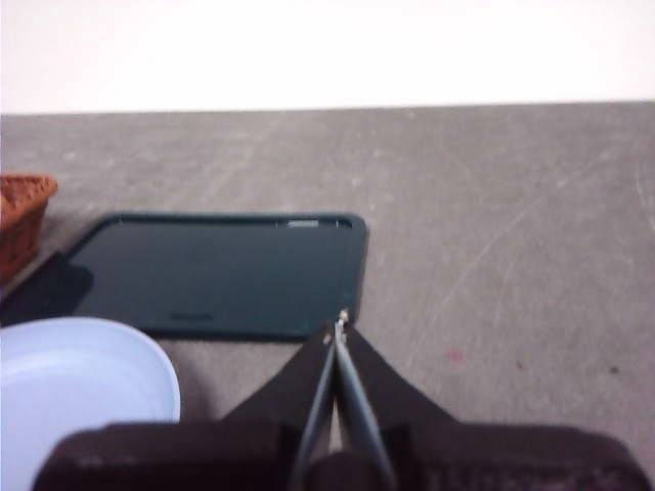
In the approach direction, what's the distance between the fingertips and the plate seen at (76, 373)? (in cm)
About 14.1 cm, forward only.
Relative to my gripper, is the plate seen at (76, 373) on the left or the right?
My answer: left.
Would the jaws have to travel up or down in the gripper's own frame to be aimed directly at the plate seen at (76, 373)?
Shift down.
